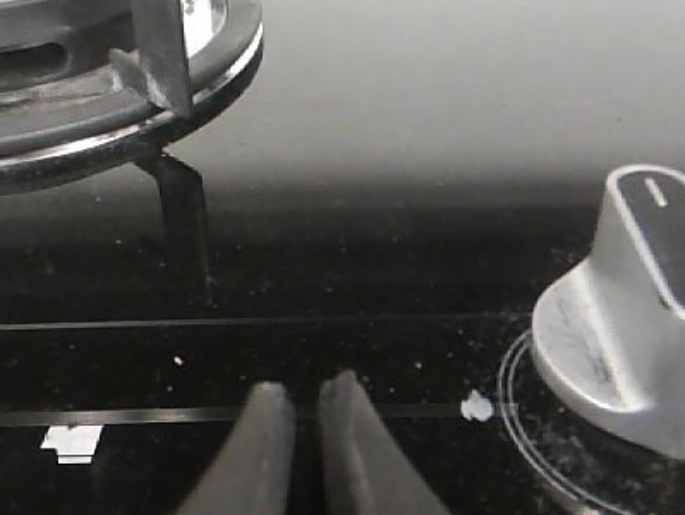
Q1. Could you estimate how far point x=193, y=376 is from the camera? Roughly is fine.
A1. 8 inches, roughly.

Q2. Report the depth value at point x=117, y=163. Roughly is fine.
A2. 10 inches.

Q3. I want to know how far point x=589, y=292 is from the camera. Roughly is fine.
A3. Point x=589, y=292 sits about 7 inches away.

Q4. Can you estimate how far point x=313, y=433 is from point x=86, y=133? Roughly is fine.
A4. Roughly 7 inches in a straight line.

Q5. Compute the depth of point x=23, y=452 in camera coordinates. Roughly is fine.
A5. 7 inches from the camera.

